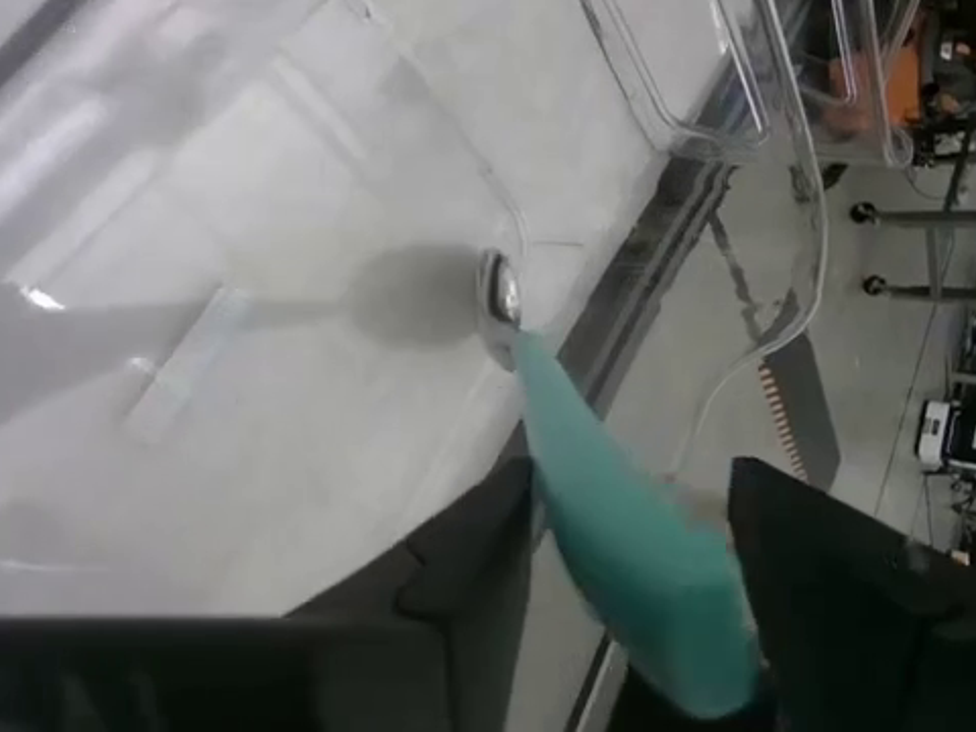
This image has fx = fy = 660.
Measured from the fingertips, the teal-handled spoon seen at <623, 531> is 1.3 cm away.
